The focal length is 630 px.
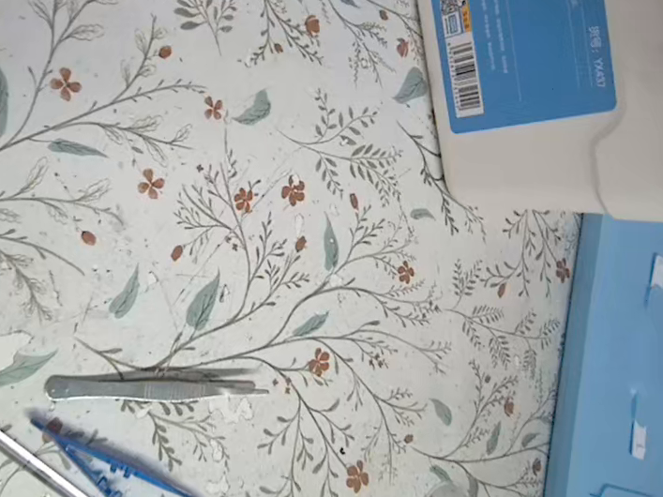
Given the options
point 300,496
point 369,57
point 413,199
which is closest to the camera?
point 300,496

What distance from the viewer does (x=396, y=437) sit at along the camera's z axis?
1.421ft

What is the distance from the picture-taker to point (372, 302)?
417mm

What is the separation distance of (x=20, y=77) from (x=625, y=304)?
0.530m

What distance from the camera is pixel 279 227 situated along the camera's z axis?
0.364m

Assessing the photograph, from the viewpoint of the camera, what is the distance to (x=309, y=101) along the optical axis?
1.238 feet

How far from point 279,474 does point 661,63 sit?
27.4 cm

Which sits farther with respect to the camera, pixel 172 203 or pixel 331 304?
pixel 331 304

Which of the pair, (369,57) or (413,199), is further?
(413,199)

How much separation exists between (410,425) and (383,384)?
37mm

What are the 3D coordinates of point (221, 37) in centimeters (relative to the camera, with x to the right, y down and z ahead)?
(-6.1, -10.8, 33.3)

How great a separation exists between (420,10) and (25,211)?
11.39 inches

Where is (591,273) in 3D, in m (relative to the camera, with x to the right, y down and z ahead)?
(0.194, 0.016, 0.566)

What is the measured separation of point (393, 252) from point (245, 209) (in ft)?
0.393

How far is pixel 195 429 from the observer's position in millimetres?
327

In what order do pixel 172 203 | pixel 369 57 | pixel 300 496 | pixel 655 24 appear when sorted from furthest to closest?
pixel 369 57 > pixel 300 496 > pixel 655 24 > pixel 172 203

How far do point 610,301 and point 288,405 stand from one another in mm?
336

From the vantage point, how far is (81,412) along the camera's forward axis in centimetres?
28.3

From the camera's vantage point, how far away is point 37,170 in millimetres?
265

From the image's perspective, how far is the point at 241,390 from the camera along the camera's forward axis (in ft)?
1.110

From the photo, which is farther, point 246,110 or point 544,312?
point 544,312

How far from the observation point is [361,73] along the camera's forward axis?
40.6cm

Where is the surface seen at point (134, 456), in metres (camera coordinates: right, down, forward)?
(-0.099, 0.096, 0.303)
